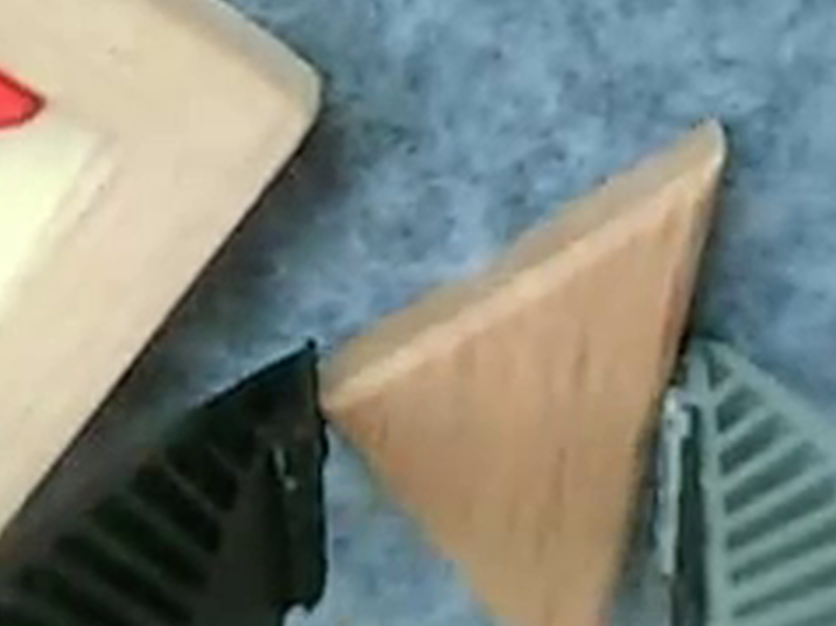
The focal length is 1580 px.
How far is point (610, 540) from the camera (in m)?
0.119
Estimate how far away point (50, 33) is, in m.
0.100
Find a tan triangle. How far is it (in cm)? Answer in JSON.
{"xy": [498, 403], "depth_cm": 11.3}
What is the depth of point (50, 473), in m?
0.127
